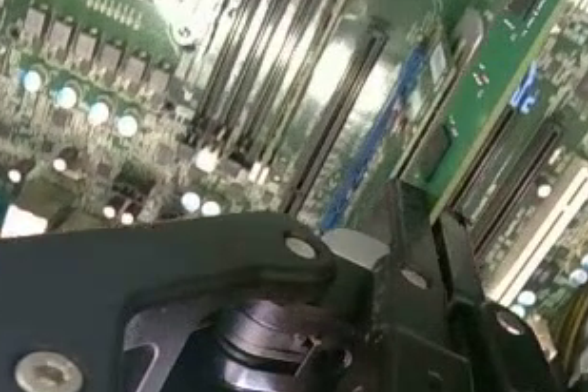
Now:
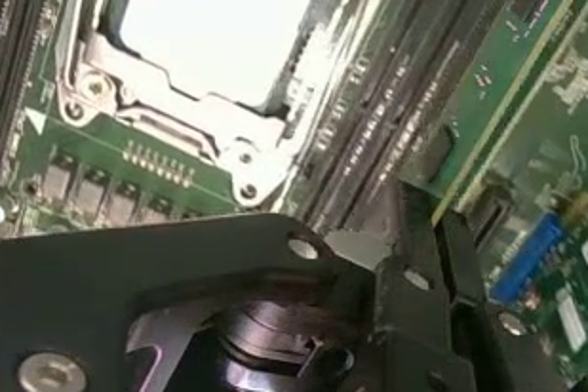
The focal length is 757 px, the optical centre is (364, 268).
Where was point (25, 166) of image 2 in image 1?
[10, 13]
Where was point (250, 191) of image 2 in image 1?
[185, 31]
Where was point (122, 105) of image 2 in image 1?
out of view
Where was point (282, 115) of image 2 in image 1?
out of view
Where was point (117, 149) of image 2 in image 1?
out of view
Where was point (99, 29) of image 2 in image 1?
out of view
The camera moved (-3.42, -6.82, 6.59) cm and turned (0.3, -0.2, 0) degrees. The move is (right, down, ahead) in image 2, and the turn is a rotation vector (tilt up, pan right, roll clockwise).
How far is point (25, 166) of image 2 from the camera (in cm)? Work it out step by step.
Match in image 1: (10, 13)
Lens distortion: small
Corrected for the turn = (10, 13) rotated by (-0.3, 0.2, 0) degrees = (14, 18)
Shift in y = 18 - 166 = -148 px
Pixels from centre = 18 - 268 = -250 px
Depth = (focal length * move down - pixels from centre * move ahead) / shift = (757 * (-6.82) - (-250) * 6.59) / (-148) = (-5162.74 - (-1647.5)) / (-148) = -3515.24 / (-148) = 23.8 cm
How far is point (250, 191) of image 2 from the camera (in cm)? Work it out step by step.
Match in image 1: (185, 31)
Lens distortion: small
Corrected for the turn = (185, 31) rotated by (-0.3, 0.2, 0) degrees = (188, 36)
Shift in y = 36 - 191 = -155 px
Pixels from centre = 36 - 268 = -232 px
Depth = (focal length * move down - pixels from centre * move ahead) / shift = (757 * (-6.82) - (-232) * 6.59) / (-155) = (-5162.74 - (-1528.88)) / (-155) = -3633.86 / (-155) = 23.4 cm
